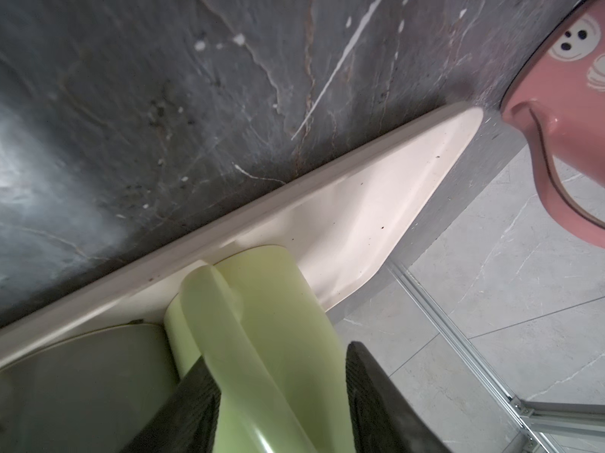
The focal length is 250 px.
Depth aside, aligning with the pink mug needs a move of 17.0 cm to the right and 7.9 cm up.
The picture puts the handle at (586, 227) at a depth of 13.7 cm.
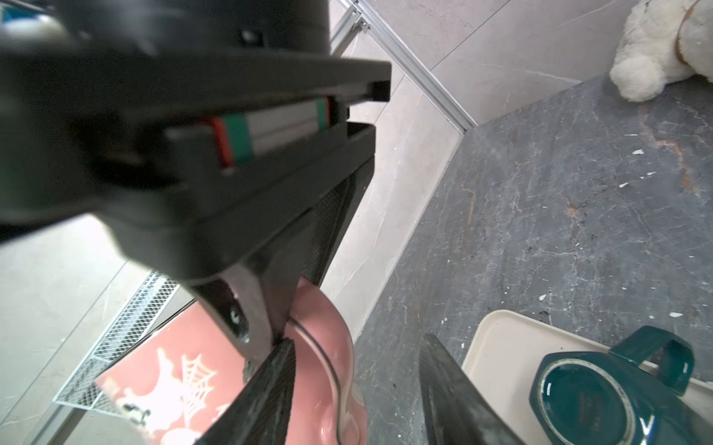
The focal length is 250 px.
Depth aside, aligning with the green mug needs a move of 14.1 cm to the right and 6.9 cm down.
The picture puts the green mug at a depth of 14.5 cm.
